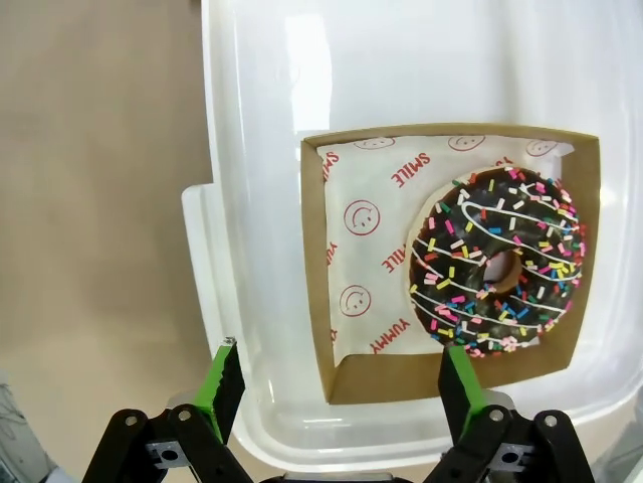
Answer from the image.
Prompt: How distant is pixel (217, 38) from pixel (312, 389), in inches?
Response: Best guess: 7.6 in.

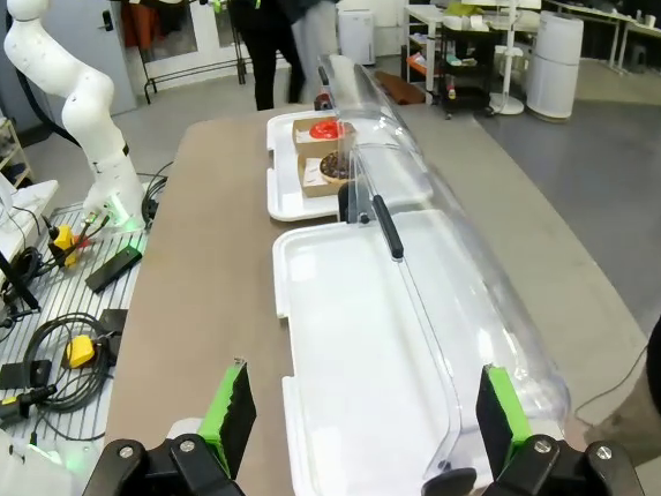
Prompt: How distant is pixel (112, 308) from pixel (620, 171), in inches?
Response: Best guess: 119.0 in.

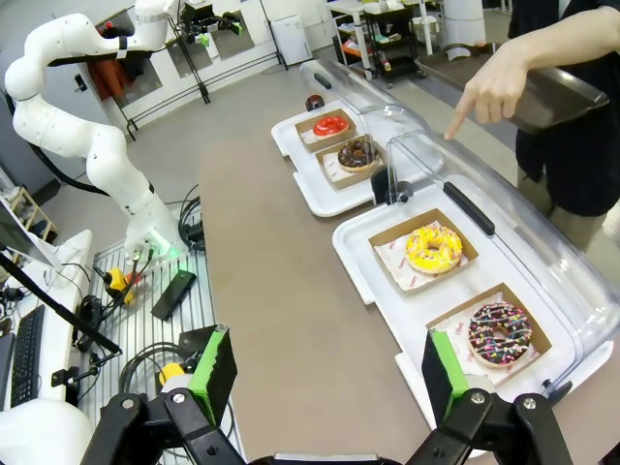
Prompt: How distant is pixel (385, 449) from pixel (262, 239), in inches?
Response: Best guess: 18.5 in.

